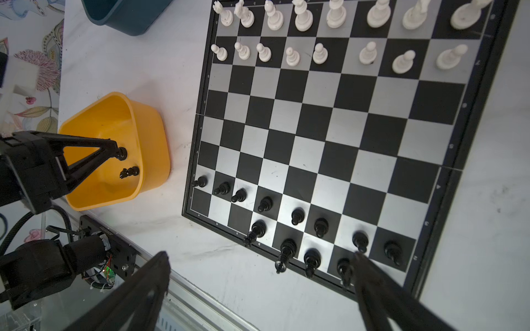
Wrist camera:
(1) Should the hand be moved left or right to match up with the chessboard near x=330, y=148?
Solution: right
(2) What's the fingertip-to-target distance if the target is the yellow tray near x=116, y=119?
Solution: 41.6 centimeters
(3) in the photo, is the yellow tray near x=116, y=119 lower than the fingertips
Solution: no
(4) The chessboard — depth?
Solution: 21.4 centimeters
